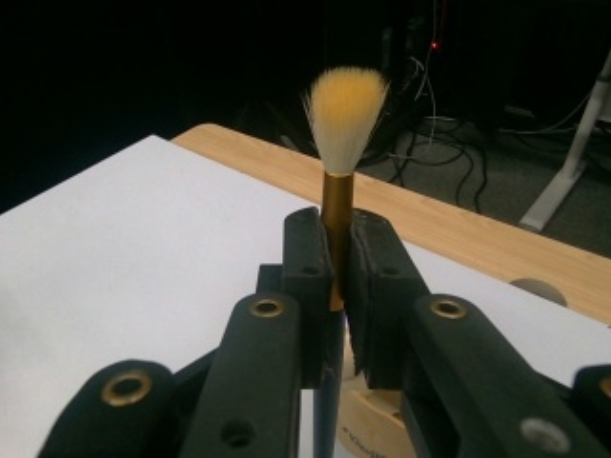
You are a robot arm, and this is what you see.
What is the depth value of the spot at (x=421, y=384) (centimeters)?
I'd say 7.0 centimeters.
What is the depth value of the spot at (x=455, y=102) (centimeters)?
I'd say 187.2 centimeters.
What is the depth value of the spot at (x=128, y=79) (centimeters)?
I'd say 117.2 centimeters.
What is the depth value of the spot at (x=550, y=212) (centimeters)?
I'd say 138.3 centimeters.
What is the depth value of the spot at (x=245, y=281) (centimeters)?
I'd say 38.2 centimeters.
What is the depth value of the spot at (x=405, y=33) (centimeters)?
I'd say 171.8 centimeters.
